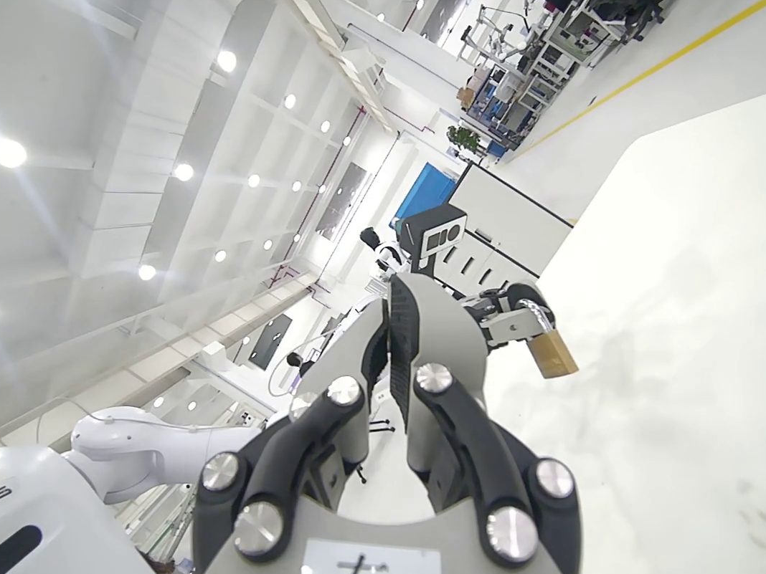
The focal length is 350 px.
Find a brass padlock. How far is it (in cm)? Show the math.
Pixel: (551, 355)
Opposite edges: (541, 334), (562, 375)
Size in pixels = sqrt((562 - 541)^2 + (375 - 334)^2) = 46 px
True size: about 3.5 cm
Distance = focal length * true size / size in pixels = 350 * 3.5 / 46 = 26.6 cm
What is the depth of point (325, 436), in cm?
7.7
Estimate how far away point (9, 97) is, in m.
2.242
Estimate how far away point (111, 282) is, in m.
3.865
